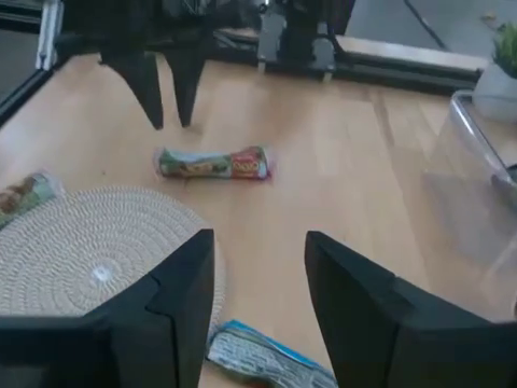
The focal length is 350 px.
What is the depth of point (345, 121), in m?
0.489
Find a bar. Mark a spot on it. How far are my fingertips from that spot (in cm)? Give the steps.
Where the fingertips would meet: pixel (264, 253), depth ≈ 10.9 cm
Bar: pixel (212, 163), depth ≈ 36.8 cm
Ahead = object depth − fingertip depth = 36.8 − 10.9 = 25.9 cm
Right of the fingertips ≈ -2.9 cm
Down from the fingertips ≈ -5.0 cm
Straight-line distance = √(ahead² + right² + down²) = √(25.9² + (-2.9)² + (-5.0)²) = 26.5 cm
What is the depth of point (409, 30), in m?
3.242
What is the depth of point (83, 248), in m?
0.295
